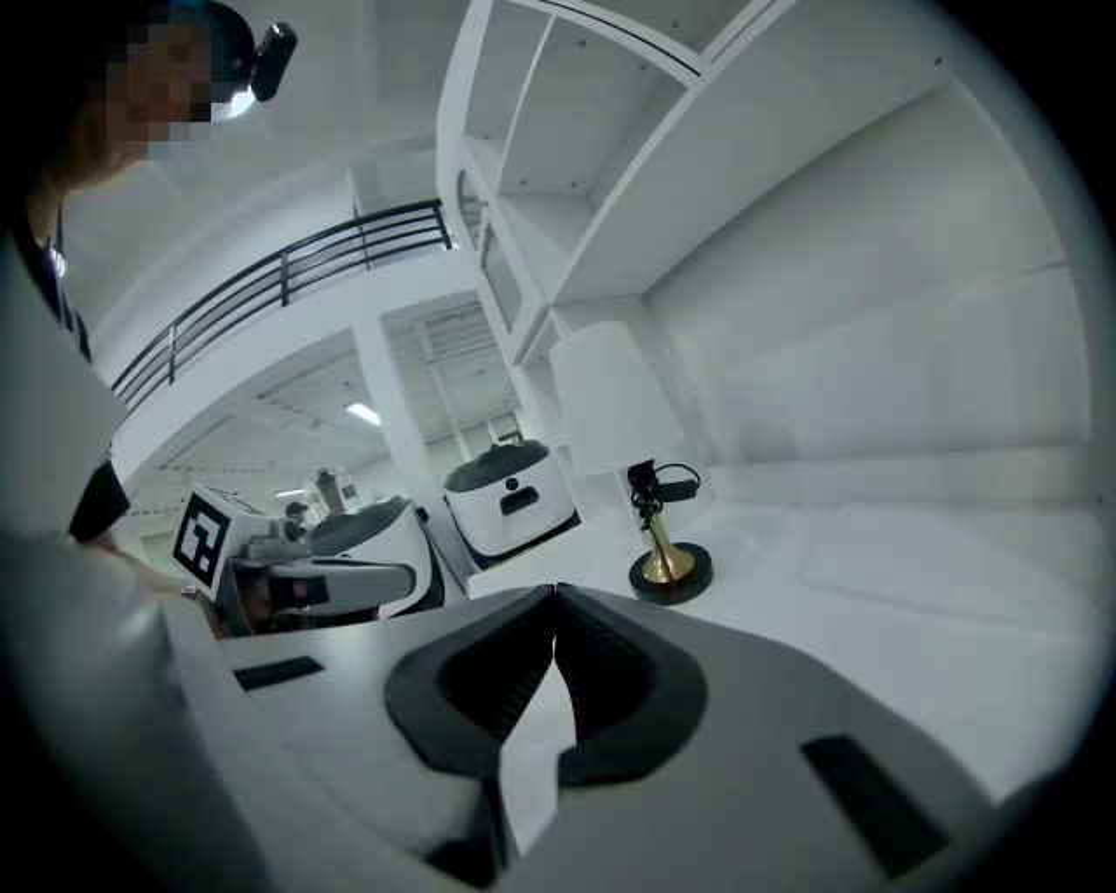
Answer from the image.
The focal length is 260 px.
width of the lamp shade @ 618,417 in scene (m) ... 0.124
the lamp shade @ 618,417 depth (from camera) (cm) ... 29.6
